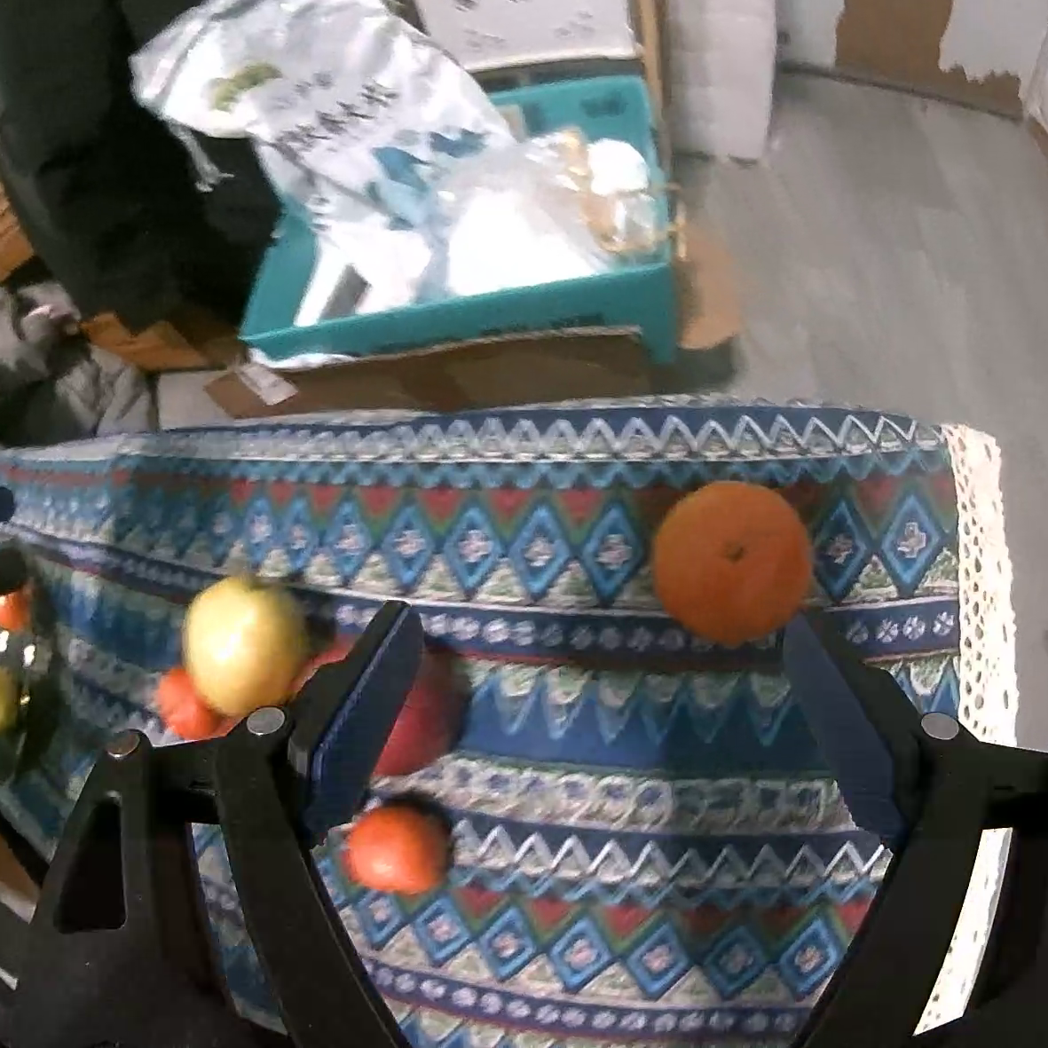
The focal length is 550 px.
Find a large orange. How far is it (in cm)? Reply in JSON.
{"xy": [732, 562], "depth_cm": 19.9}
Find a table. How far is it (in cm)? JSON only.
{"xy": [537, 917], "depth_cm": 19.7}
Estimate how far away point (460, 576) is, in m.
0.269
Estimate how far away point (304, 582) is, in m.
0.277
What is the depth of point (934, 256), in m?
0.769
